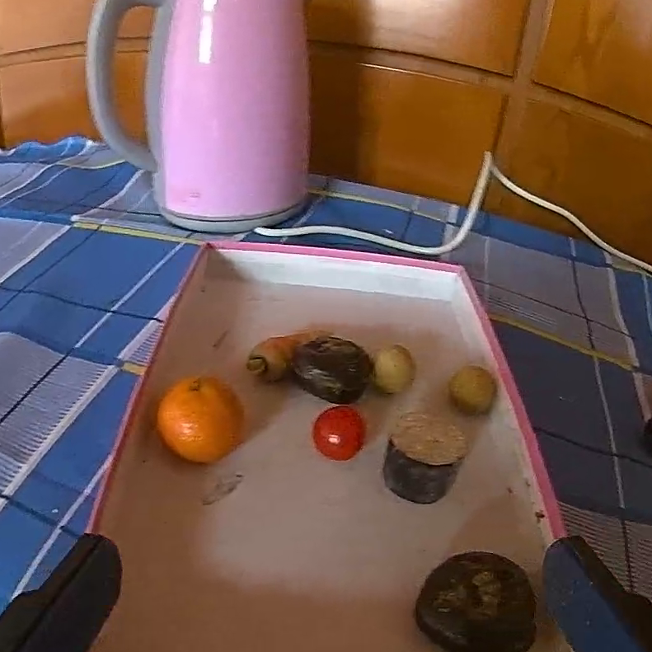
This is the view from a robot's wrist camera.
Of the red tomato at (341, 429) and the dark round fruit at (479, 600), the smaller one in real life is the red tomato.
Pushing the red tomato at (341, 429) to the pink kettle at (222, 154) moves it, in depth from the camera, farther
Moving the red tomato at (341, 429) over to the dark round fruit at (479, 600) requires a horizontal shift in the frame to the right.
Sliding the dark round fruit at (479, 600) over to the red tomato at (341, 429) would move it in the image in this vertical direction: up.
If the robot picked up the red tomato at (341, 429), it would carry it to the pink kettle at (222, 154) by moving it to the left in the frame.
direction to move the pink-rimmed white tray at (277, 570) to reach the dark round fruit at (479, 600), left or right: right
depth from camera, the dark round fruit at (479, 600) vs the pink kettle at (222, 154): closer
